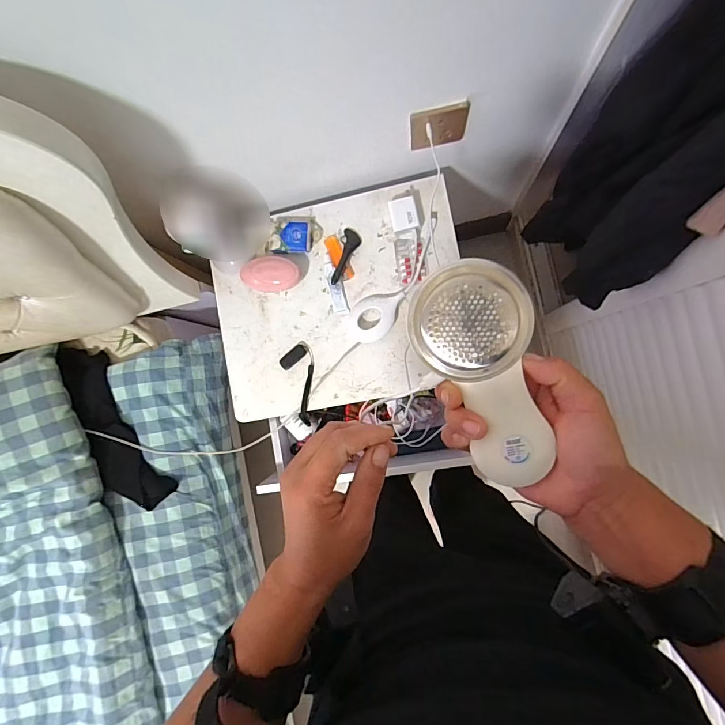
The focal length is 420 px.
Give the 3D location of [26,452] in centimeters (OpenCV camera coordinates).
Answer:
(-59.8, 16.0, 74.7)

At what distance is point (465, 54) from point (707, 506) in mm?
784

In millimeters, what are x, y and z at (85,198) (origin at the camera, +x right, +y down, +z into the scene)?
(-323, -191, 488)

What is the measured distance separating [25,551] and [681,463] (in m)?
1.108

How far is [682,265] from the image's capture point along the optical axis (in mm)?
503

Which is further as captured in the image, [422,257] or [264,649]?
[422,257]

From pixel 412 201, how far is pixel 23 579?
1.005 m

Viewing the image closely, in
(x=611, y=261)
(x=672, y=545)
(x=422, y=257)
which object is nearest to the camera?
(x=672, y=545)

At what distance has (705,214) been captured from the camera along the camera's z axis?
427 mm

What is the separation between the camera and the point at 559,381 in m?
0.261

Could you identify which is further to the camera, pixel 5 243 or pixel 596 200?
pixel 596 200

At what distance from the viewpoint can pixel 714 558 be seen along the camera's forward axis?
0.785 ft

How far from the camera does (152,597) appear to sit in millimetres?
802

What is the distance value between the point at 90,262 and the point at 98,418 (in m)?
0.362

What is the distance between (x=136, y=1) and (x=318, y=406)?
5.681ft

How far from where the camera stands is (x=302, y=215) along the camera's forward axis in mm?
800

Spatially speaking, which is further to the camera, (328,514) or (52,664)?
(52,664)

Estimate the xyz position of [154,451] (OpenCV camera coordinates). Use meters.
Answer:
(-0.402, 0.172, 0.809)

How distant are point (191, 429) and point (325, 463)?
64.7 centimetres

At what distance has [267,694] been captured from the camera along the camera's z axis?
0.277 m

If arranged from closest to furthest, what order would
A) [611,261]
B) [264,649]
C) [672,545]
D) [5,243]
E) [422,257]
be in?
[672,545]
[264,649]
[5,243]
[611,261]
[422,257]

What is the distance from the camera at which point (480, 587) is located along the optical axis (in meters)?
0.438

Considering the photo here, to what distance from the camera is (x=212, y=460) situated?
33.45 inches
